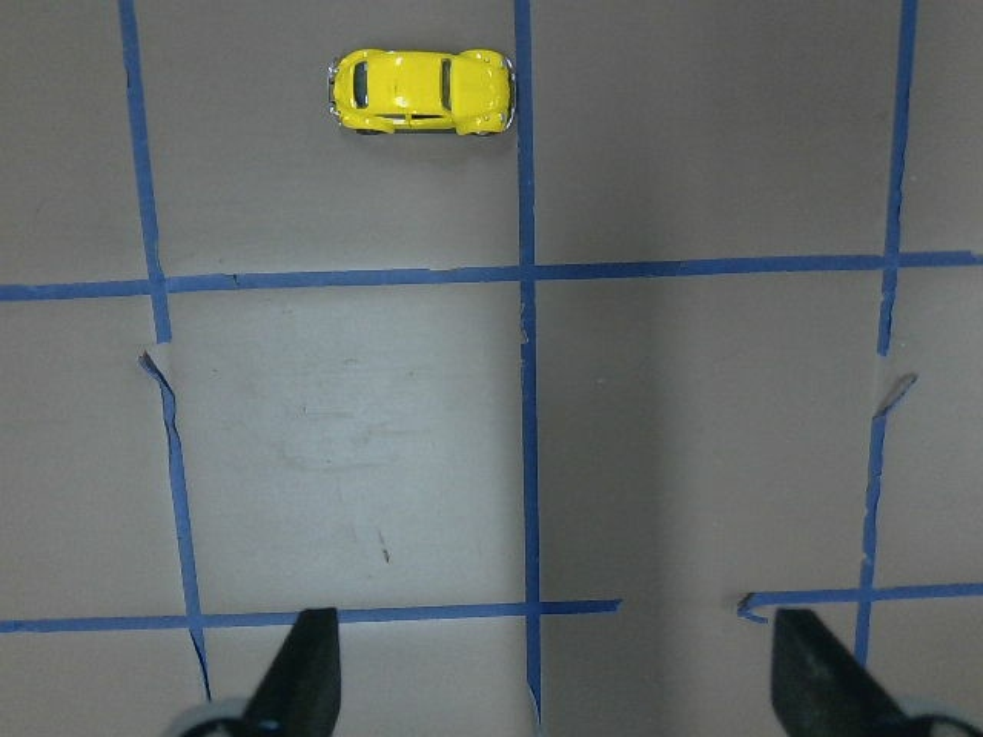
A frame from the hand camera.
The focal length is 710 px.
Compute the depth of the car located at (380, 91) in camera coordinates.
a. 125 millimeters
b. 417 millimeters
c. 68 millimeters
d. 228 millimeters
b
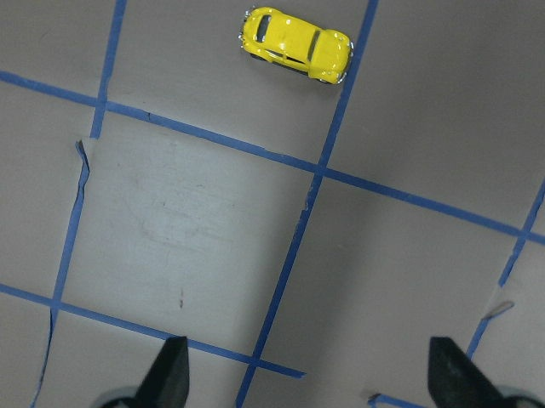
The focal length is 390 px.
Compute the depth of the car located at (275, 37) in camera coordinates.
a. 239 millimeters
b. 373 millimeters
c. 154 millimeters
b
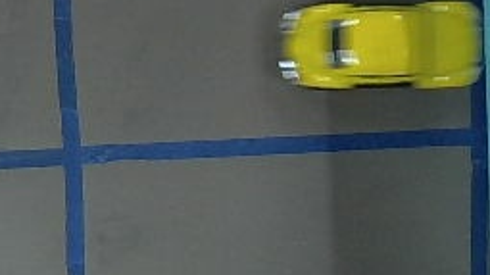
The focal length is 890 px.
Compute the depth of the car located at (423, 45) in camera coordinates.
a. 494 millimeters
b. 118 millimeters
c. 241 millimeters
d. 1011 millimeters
a
